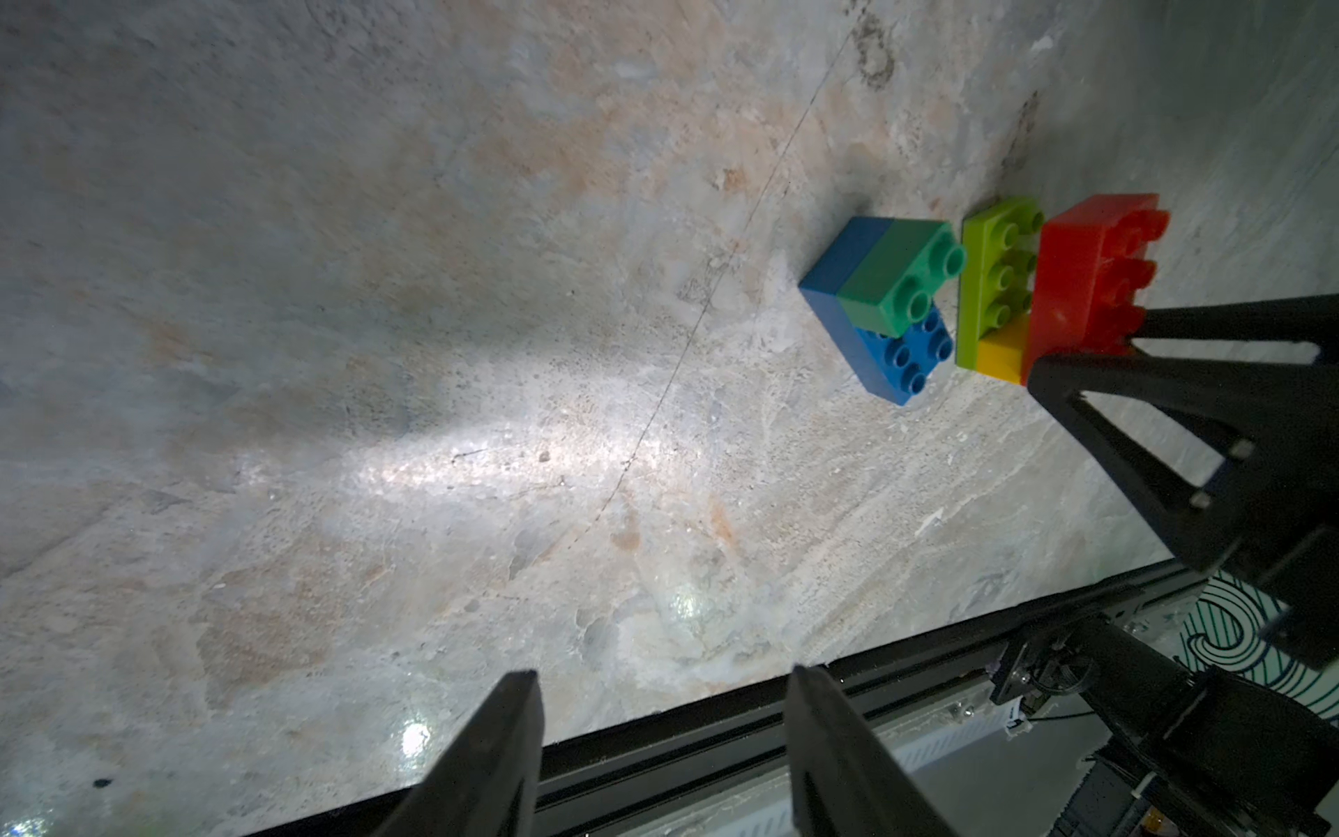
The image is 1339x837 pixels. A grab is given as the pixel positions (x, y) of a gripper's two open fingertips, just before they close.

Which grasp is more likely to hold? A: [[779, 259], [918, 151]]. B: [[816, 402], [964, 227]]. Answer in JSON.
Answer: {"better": "B", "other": "slips"}

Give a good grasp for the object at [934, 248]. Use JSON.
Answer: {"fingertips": [[816, 393], [953, 204]]}

